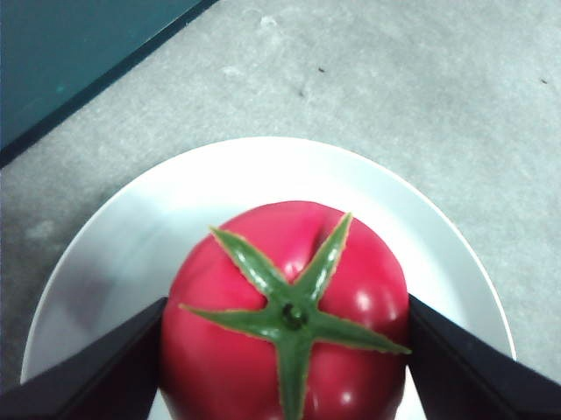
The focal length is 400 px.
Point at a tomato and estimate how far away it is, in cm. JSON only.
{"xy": [223, 372], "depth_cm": 8.7}
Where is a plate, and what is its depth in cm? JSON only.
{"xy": [119, 264], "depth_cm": 16.3}
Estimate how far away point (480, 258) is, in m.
0.210
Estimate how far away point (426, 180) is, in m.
0.224
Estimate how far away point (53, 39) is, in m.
0.207
